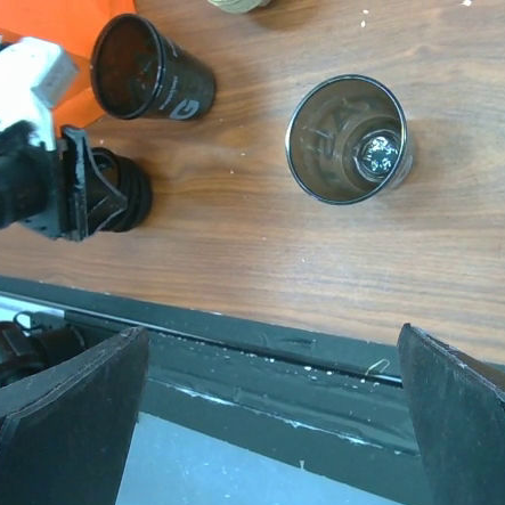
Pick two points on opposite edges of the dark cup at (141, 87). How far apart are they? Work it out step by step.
Actual size: about 8.3 cm
Opposite edges: (118, 118), (174, 45)
Apparent size = sqrt((174 - 118)^2 + (118 - 45)^2) = 92 px
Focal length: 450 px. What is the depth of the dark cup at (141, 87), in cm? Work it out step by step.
Distance = focal length * actual size / apparent size = 450 * 8.3 / 92 = 40.6 cm
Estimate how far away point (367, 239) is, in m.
0.41
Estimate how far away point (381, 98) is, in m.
0.32
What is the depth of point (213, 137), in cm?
47.8
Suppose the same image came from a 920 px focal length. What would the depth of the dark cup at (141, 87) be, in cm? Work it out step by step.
Distance = focal length * actual size / apparent size = 920 * 8.3 / 92 = 83.0 cm
